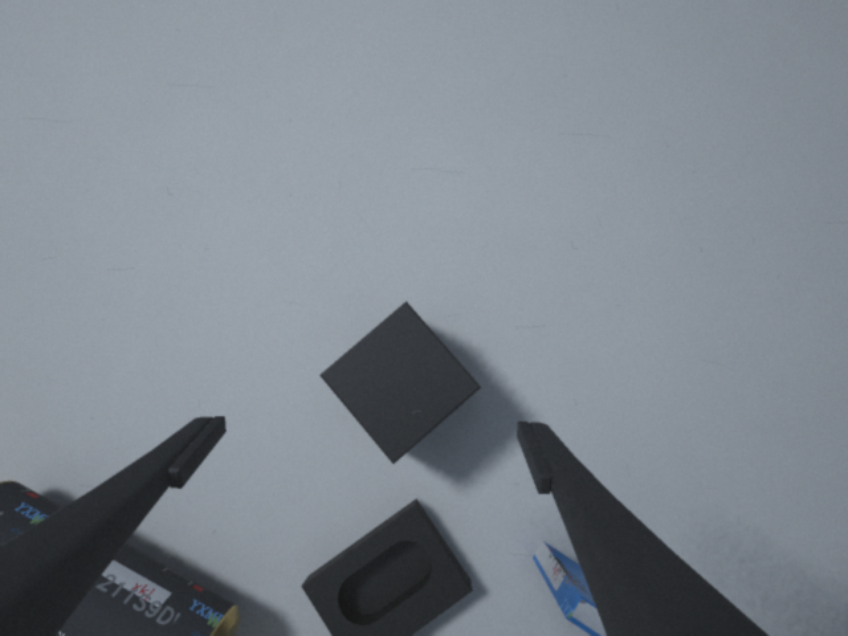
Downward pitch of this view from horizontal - 83°
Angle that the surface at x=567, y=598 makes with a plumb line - 0°
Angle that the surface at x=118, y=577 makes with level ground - 60°
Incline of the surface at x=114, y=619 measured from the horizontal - 30°
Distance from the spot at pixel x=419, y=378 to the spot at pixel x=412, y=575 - 0.11 meters
